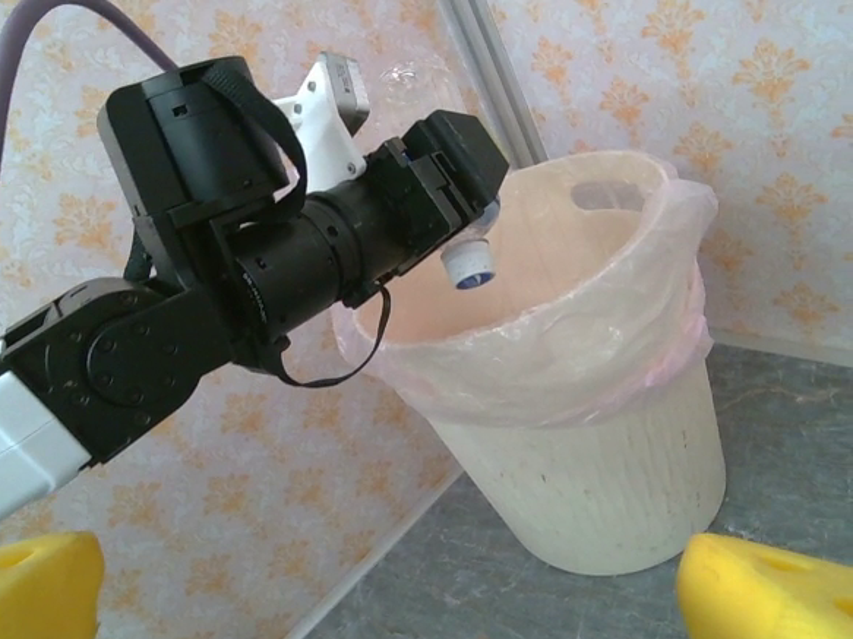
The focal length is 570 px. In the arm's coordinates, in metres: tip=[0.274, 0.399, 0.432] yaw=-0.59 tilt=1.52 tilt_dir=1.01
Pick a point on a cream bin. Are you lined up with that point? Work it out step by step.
Cream bin: at (606, 439)
Going straight down, the gripper lands: below the image
Error right in the image ≈ 0.049 m
Error up in the image ≈ 0.256 m
Image right, in the arm's axes = (cos(yaw), sin(yaw)) = (cos(-0.59), sin(-0.59)) = (0.831, -0.556)
Image up, in the arm's axes = (-sin(yaw), cos(yaw)) = (0.556, 0.831)
Move = error right * image right + error up * image up = 0.049 * (0.831, -0.556) + 0.256 * (0.556, 0.831) = (0.183, 0.185) m
New position = tip + move = (0.274, 0.399) + (0.183, 0.185) = (0.457, 0.584) m
Distance to move = sqrt(0.183^2 + 0.185^2) = 0.260 m
Lined up (within 0.02 m)? 0.260 >= 0.02, so no
